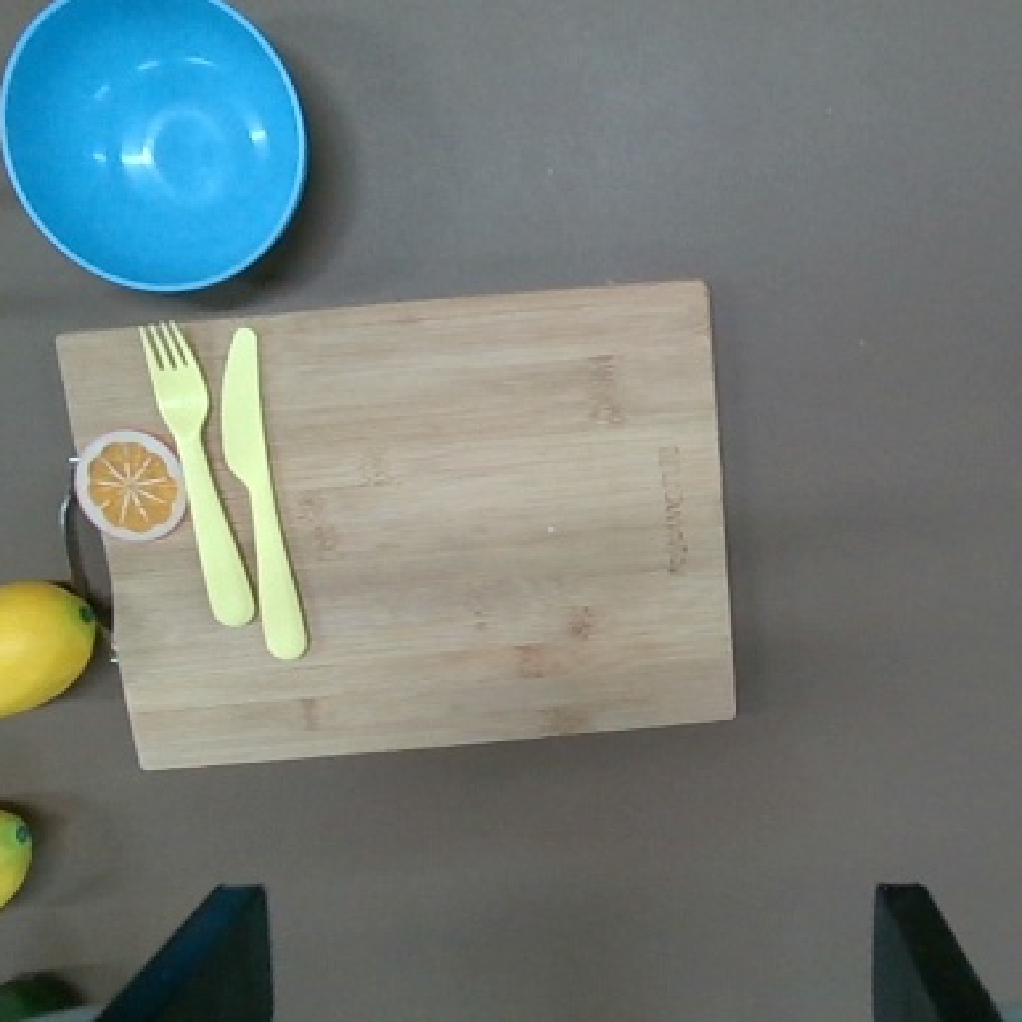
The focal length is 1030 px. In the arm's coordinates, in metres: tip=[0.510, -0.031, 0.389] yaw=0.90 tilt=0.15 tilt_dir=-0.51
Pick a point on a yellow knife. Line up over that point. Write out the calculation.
Yellow knife: pixel (244, 414)
Spot straight below the gripper: (599, 468)
Gap right in the picture ~ -0.178 m
Gap up in the picture ~ 0.035 m
Picture right, in the arm's axes = (cos(yaw), sin(yaw)) = (cos(0.90), sin(0.90)) = (0.622, 0.783)
Picture up, in the arm's axes = (-sin(yaw), cos(yaw)) = (-0.783, 0.622)
Move = gap right * picture right + gap up * picture up = -0.178 * (0.622, 0.783) + 0.035 * (-0.783, 0.622) = (-0.138, -0.118) m
New position = tip + move = (0.510, -0.031) + (-0.138, -0.118) = (0.372, -0.149) m
Distance to move = sqrt((-0.138)**2 + (-0.118)**2) = 0.182 m
Lined up to begin with (within 0.02 m)? 0.182 >= 0.02, so no
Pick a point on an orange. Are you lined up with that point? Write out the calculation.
Orange: pixel (128, 480)
Spot straight below the gripper: (599, 468)
Gap right in the picture ~ -0.241 m
Gap up in the picture ~ 0.003 m
Picture right, in the arm's axes = (cos(yaw), sin(yaw)) = (cos(0.90), sin(0.90)) = (0.622, 0.783)
Picture up, in the arm's axes = (-sin(yaw), cos(yaw)) = (-0.783, 0.622)
Move = gap right * picture right + gap up * picture up = -0.241 * (0.622, 0.783) + 0.003 * (-0.783, 0.622) = (-0.152, -0.187) m
New position = tip + move = (0.510, -0.031) + (-0.152, -0.187) = (0.358, -0.218) m
Distance to move = sqrt((-0.152)**2 + (-0.187)**2) = 0.241 m
Lined up (within 0.02 m)? 0.241 >= 0.02, so no
